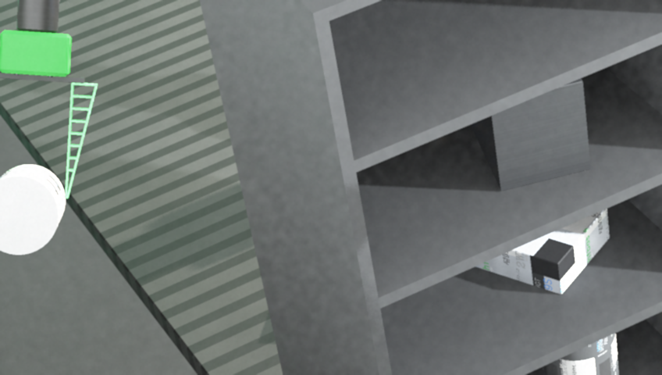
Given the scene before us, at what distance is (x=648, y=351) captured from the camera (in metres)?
2.048

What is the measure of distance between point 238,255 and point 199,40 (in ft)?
1.532

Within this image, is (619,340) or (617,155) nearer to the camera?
(617,155)

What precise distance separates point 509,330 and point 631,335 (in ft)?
0.768

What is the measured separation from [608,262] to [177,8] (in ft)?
3.220

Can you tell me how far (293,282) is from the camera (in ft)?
6.306

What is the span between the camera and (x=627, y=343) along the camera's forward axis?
6.765 feet

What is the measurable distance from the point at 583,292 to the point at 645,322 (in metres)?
0.196

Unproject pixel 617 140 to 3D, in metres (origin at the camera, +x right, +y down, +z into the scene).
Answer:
(0.261, -0.043, 1.848)

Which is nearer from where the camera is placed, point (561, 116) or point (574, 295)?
point (561, 116)

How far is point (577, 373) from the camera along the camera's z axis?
6.458 feet

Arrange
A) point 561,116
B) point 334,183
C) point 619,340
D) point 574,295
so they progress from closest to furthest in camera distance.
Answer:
point 334,183 < point 561,116 < point 574,295 < point 619,340

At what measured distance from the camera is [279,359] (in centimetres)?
210.0

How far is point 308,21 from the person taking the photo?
61.42 inches

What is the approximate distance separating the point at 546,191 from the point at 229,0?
32.9 centimetres

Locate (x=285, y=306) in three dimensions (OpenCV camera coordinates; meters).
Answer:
(-0.045, 0.117, 1.988)

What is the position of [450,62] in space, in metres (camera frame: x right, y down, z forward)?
(0.102, -0.106, 1.725)

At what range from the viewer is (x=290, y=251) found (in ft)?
6.186

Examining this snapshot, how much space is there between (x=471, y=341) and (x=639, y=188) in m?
0.219

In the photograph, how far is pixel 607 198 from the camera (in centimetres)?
178.5

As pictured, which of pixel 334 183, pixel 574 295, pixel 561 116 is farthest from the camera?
pixel 574 295

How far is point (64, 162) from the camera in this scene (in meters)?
2.488

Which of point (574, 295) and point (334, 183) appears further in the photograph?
point (574, 295)
